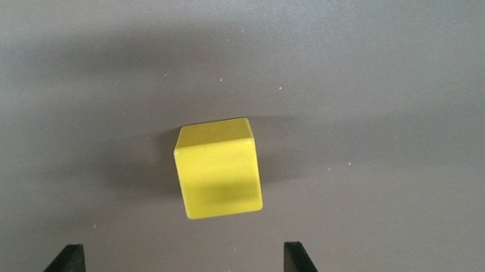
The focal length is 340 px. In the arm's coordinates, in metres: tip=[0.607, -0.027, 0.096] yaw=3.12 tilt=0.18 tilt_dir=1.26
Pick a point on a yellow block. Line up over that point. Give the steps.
Yellow block: pixel (215, 156)
Going straight down, the gripper lands at: (193, 196)
Offset right in the image ≈ 0.014 m
Offset up in the image ≈ 0.027 m
Image right, in the arm's axes = (cos(yaw), sin(yaw)) = (cos(3.12), sin(3.12)) = (-1.000, 0.022)
Image up, in the arm's axes = (-sin(yaw), cos(yaw)) = (-0.022, -1.000)
Move = offset right · image right + offset up · image up = 0.014 · (-1.000, 0.022) + 0.027 · (-0.022, -1.000) = (-0.015, -0.027) m
New position = tip + move = (0.607, -0.027) + (-0.015, -0.027) = (0.592, -0.054) m
Distance to move = √((-0.015)² + (-0.027)²) = 0.031 m
Already lined up (within 0.02 m)? 0.031 ≥ 0.02, so no
